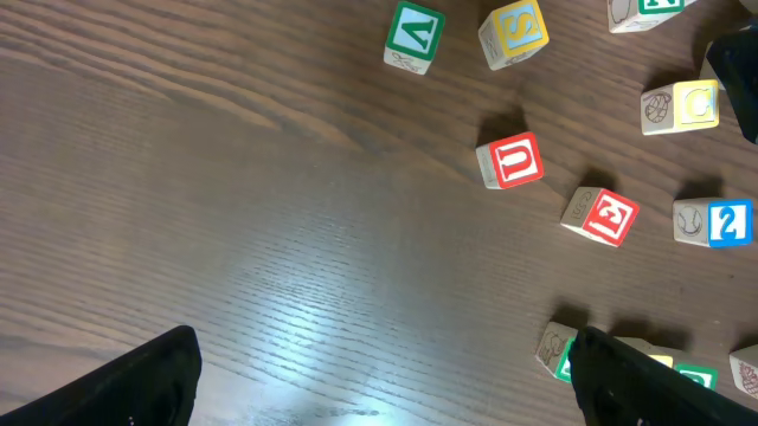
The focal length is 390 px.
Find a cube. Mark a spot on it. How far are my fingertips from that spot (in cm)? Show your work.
Where the fingertips would meet: pixel (378, 349), depth ≈ 9.5 cm
Cube: pixel (417, 27), depth ≈ 23.2 cm
Ahead = object depth − fingertip depth = 23.2 − 9.5 = 13.7 cm
Right of the fingertips ≈ 2.2 cm
Down from the fingertips ≈ -14.6 cm
Total distance = √(ahead² + right² + down²) = √(13.7² + 2.2² + (-14.6)²) = 20.1 cm
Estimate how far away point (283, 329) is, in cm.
27.6
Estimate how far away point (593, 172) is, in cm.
27.4
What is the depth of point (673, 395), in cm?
6.0
